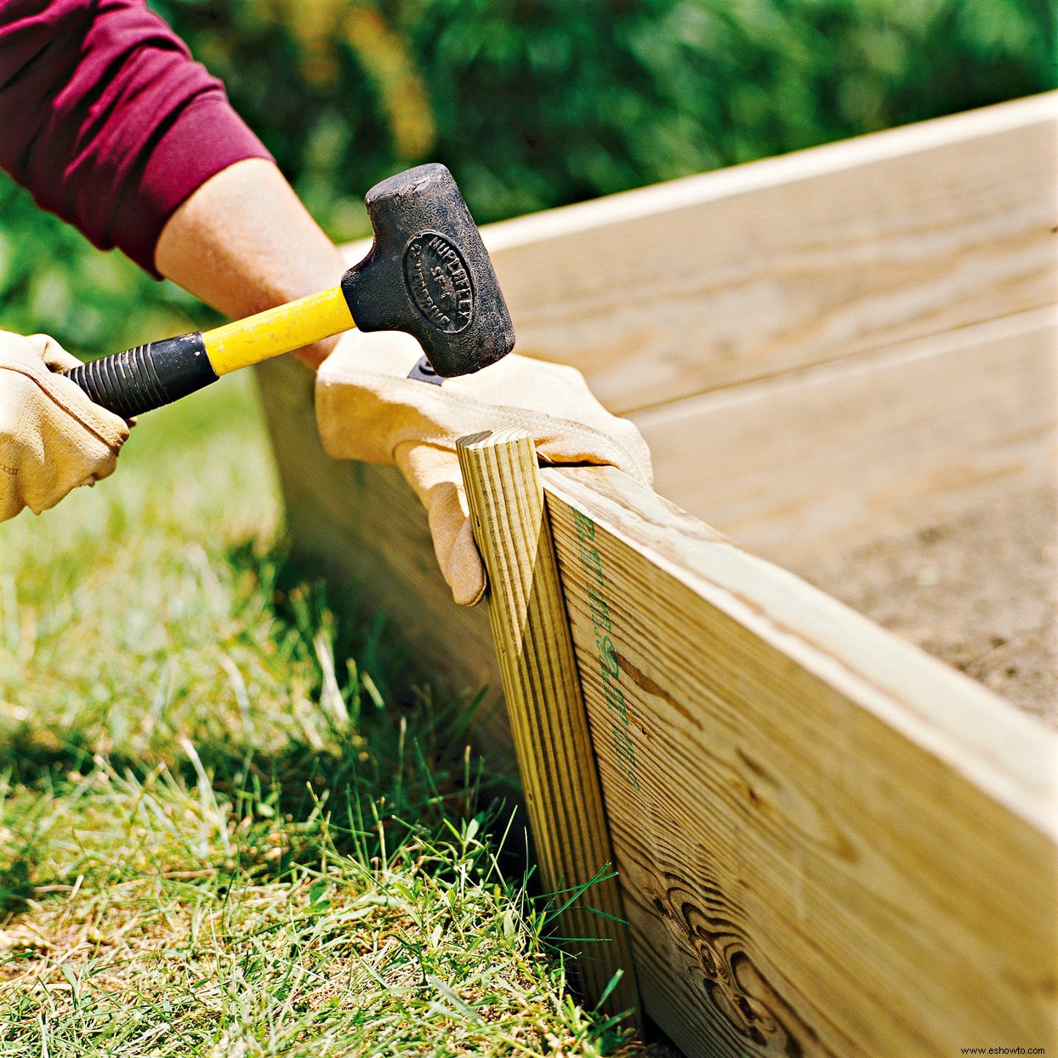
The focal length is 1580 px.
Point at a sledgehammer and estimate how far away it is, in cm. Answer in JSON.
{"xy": [368, 298], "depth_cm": 81.9}
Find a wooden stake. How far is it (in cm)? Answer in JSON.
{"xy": [547, 708], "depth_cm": 81.6}
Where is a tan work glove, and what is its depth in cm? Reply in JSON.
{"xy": [453, 414], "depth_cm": 86.8}
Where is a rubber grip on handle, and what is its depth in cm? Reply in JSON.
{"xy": [146, 374], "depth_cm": 83.1}
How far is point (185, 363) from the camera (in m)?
0.83
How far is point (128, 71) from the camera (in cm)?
95.9
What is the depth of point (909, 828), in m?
0.59
